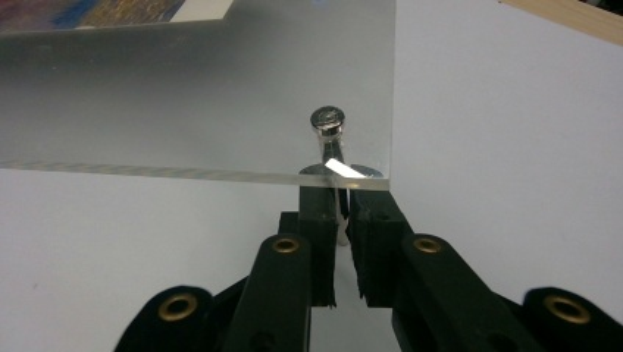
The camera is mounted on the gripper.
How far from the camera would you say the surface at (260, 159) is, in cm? 15.4 centimeters
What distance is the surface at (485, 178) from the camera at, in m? 0.145 meters
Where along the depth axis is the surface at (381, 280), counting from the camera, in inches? 3.0 inches
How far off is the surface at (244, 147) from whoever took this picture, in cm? 16.1 centimeters
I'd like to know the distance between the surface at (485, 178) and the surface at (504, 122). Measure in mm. 42 millimeters
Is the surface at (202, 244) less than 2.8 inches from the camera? No
